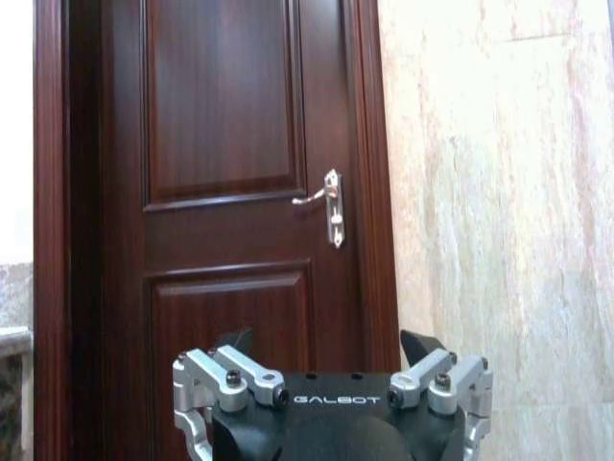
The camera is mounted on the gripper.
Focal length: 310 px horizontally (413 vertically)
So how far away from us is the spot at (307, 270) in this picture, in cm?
78.8 cm
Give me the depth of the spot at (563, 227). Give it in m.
0.665 m
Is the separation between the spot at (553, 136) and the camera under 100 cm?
Yes
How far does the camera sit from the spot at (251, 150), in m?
0.818 m
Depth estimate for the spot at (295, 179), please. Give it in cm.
80.6 cm
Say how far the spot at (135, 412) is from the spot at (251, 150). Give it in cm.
58.2 cm
